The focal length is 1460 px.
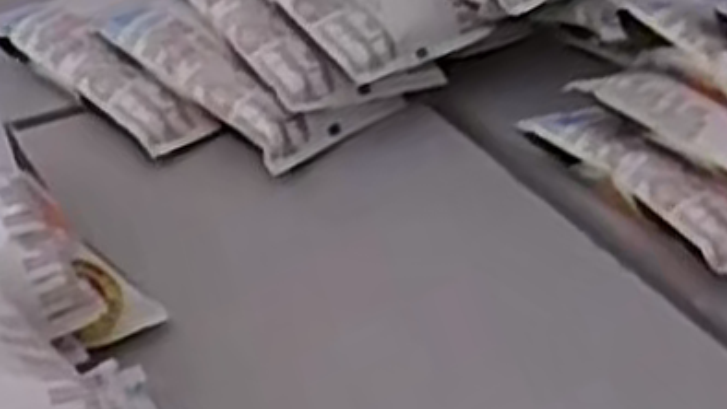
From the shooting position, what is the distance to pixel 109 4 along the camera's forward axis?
716mm

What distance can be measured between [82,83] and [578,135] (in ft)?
0.769

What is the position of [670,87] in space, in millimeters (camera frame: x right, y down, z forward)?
(136, -52, 659)

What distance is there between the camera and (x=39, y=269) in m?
0.525

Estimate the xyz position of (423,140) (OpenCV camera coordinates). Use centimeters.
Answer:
(2.7, -2.9, 67.7)

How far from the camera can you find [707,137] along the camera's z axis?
2.104ft

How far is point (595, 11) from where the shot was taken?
759mm

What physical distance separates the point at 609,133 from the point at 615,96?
2.0cm

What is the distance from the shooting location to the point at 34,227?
532mm

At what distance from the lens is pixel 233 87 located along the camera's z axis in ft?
2.212

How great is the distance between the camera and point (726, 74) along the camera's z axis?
0.655 m

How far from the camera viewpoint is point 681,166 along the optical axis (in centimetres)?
64.8

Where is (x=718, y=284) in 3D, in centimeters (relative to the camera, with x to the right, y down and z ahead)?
(14.7, 3.3, 62.3)

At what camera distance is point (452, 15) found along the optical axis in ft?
2.376

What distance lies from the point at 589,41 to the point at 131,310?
1.021ft
